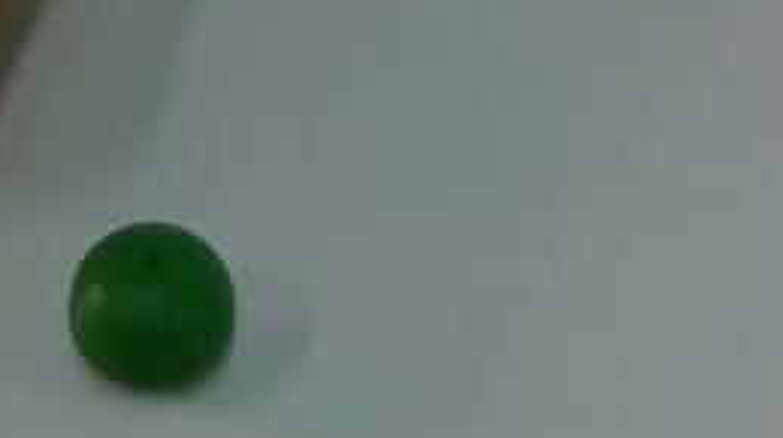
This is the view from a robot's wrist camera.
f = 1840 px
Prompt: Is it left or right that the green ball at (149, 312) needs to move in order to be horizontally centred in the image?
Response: right

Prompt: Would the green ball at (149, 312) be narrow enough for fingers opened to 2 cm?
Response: no

